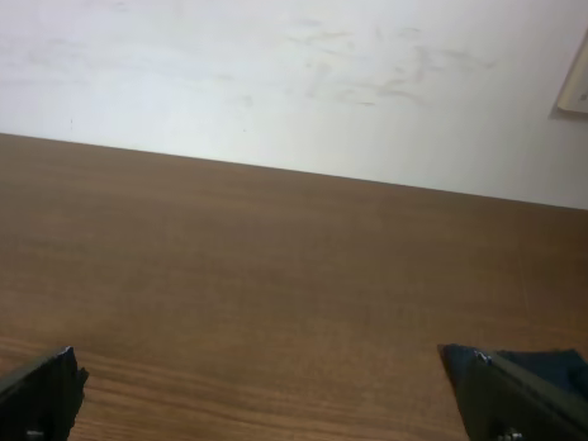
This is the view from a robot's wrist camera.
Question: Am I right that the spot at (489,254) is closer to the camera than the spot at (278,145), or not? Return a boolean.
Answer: true

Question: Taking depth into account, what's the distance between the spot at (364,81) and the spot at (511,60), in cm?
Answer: 18.8cm

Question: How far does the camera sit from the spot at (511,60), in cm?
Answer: 54.5cm

